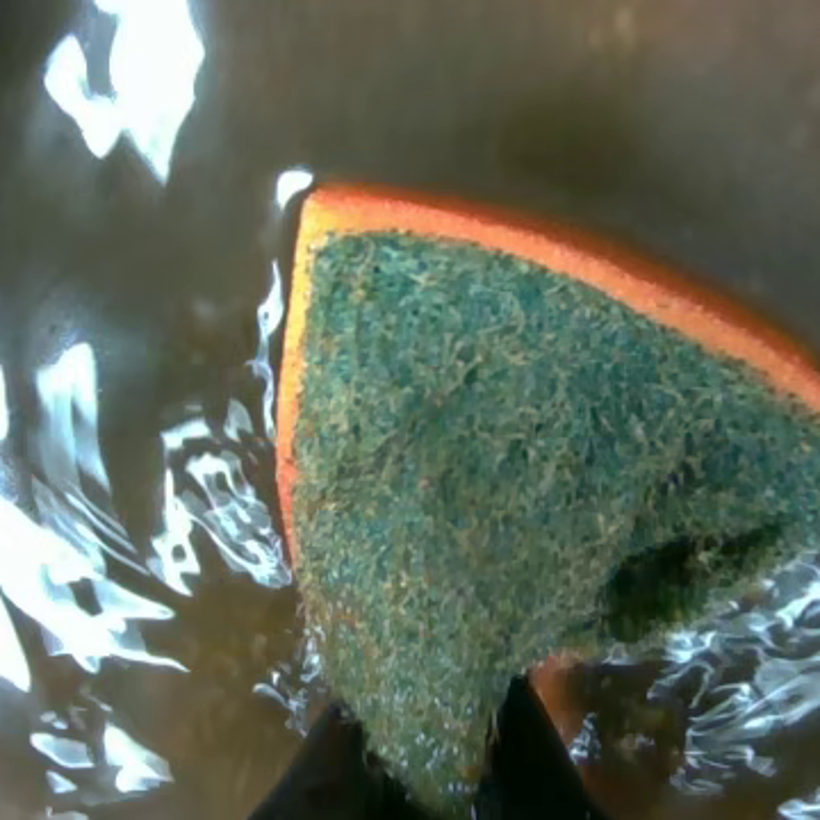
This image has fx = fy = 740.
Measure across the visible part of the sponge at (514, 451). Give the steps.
True size ≈ 6.1 cm
Edges: (316, 190), (655, 637)
Size in pixels = sqrt((655 - 316)^2 + (637 - 190)^2) = 561 px
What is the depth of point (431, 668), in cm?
7.1
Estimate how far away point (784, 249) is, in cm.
7.6
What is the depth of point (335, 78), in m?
0.075
